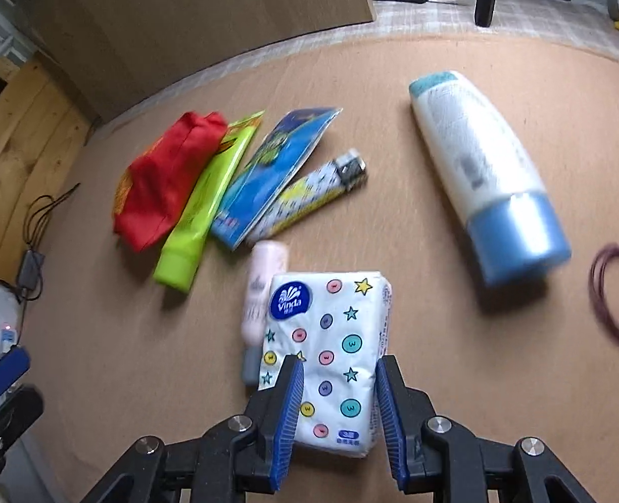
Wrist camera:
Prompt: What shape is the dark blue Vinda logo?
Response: It is roughly oval.

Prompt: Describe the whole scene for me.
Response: Several household items lie on a tan surface, including a red cloth-like item, a green tube, a blue packet and a large bottle. A gripper with two black and blue jaws is at the bottom, on either side of a patterned tissue pack. Wooden boards and a dark cable can be seen on the left.

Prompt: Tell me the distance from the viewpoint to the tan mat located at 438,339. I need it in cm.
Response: I'd estimate 12.6 centimetres.

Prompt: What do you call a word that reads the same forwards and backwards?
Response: It is called a palindrome.

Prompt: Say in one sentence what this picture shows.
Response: A robot gripper reaches toward a small white tissue pack on a tan surface, with several other packaged items nearby.

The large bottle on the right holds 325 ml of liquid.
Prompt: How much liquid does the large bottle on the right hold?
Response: 325 ml

